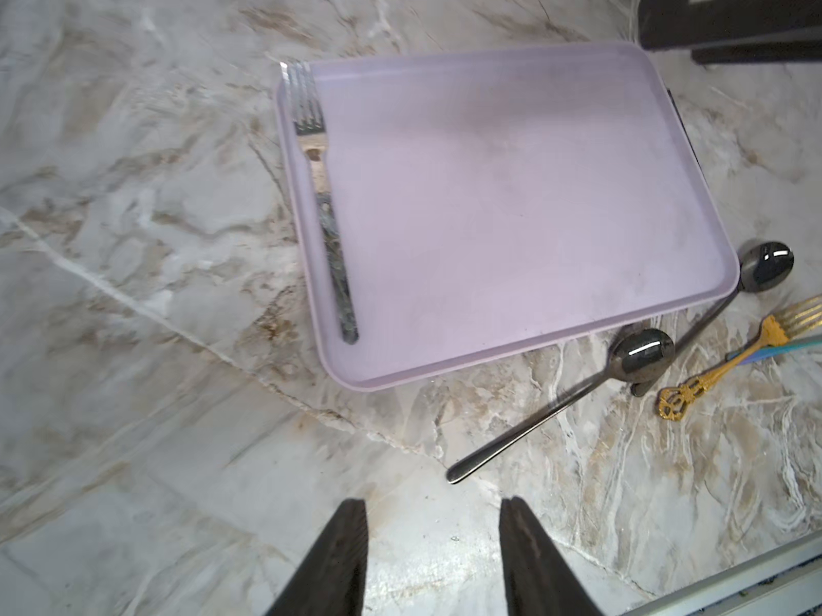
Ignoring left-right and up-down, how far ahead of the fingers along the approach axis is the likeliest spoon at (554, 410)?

0.143m along the approach axis.

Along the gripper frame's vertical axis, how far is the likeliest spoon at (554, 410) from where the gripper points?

Move 0.093m down.

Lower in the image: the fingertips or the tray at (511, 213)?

In the image, the fingertips appear lower than the tray at (511, 213).

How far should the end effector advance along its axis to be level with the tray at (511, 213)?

0.237m in the pointing direction.

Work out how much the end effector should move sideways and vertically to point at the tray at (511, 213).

Slide 0.062m right and 0.027m up.

